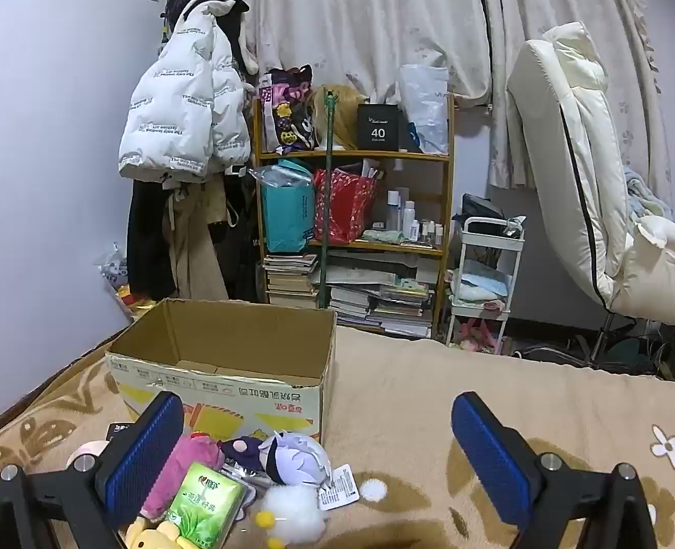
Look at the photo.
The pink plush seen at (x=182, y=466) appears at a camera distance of 23.9 centimetres.
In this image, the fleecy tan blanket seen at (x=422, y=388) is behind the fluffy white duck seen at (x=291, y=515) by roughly 22.2 centimetres.
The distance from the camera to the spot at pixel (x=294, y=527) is 18.6 centimetres.
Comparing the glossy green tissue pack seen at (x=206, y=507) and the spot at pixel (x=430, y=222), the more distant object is the spot at pixel (x=430, y=222).
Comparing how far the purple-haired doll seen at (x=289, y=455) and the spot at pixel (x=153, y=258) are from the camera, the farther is the spot at pixel (x=153, y=258).
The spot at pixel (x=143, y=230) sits 98.4 centimetres from the camera.
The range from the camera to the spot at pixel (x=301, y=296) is 121.8 centimetres.
